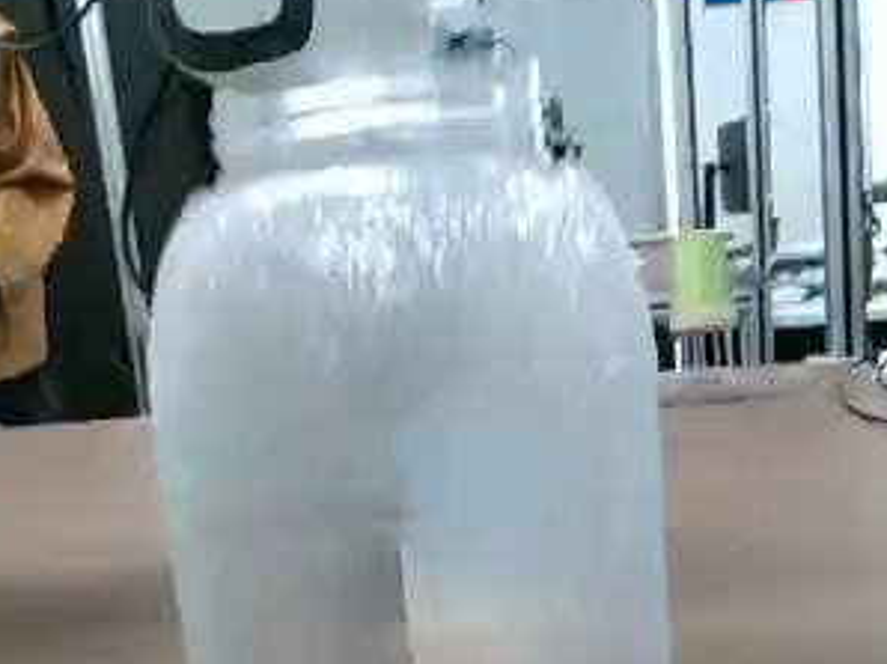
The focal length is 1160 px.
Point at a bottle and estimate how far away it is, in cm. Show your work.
Pixel: (421, 451)
Endpoints: (172, 547), (666, 523)
Size in the image = √((666 − 172)² + (547 − 523)²) = 495 px
True size ≈ 8.1 cm
Depth = focal length × true size / size in the image = 1160 × 8.1 / 495 = 19.0 cm
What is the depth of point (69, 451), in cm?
131.1
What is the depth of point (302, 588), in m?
0.180
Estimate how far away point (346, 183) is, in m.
0.171
